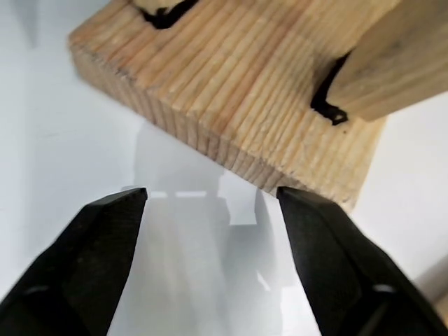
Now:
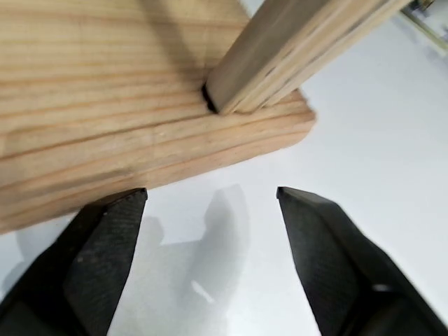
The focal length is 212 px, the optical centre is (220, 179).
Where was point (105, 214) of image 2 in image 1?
on the gripper
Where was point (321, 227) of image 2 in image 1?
on the gripper
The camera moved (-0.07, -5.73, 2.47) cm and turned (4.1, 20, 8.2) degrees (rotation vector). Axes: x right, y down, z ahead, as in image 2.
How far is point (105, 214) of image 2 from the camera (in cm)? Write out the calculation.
Match in image 1: it moves with the camera, so can't triangulate
Estimated depth: about 7.1 cm
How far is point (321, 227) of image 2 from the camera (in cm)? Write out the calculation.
Match in image 1: it moves with the camera, so can't triangulate
Estimated depth: about 6.5 cm
